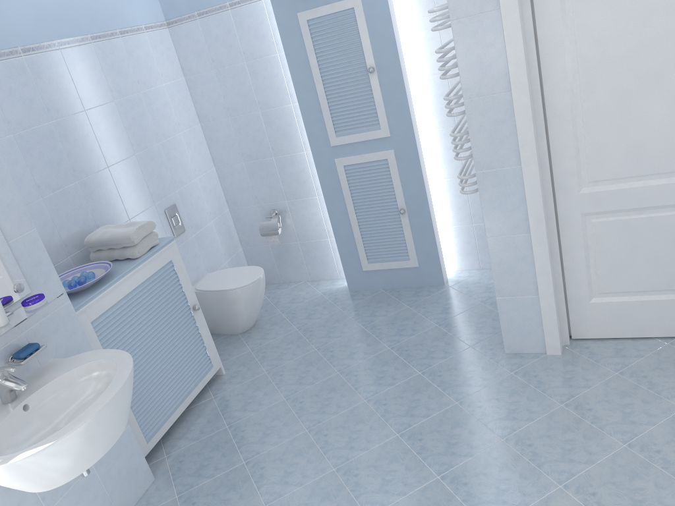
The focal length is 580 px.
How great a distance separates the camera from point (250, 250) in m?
4.59

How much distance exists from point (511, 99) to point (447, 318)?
1465 millimetres

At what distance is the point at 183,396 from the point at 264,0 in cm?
246

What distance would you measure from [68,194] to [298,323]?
163 cm

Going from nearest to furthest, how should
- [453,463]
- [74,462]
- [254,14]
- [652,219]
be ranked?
[74,462] < [453,463] < [652,219] < [254,14]

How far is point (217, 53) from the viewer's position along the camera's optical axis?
395cm

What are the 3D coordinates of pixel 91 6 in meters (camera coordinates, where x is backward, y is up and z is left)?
(-3.38, 1.43, 1.42)

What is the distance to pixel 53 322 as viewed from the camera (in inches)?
93.6

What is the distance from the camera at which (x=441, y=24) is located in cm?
285

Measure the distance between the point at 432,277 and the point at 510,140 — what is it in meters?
1.51

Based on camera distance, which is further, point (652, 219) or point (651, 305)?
point (651, 305)

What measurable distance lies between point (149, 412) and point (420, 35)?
2596 mm

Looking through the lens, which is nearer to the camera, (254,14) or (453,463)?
(453,463)

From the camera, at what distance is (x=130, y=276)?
2.92m

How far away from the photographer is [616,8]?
7.63 ft

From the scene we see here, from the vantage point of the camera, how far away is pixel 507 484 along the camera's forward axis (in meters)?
2.28

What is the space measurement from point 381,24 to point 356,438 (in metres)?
2.25

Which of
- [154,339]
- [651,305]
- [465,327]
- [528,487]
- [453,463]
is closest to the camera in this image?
[528,487]

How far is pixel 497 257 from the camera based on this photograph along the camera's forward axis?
2.84 meters

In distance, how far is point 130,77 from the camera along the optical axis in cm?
362

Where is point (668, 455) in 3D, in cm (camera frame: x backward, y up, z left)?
(-222, -77, -125)

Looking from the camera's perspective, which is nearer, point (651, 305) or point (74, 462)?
point (74, 462)

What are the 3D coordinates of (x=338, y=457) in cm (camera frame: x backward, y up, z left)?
(-265, -93, 0)
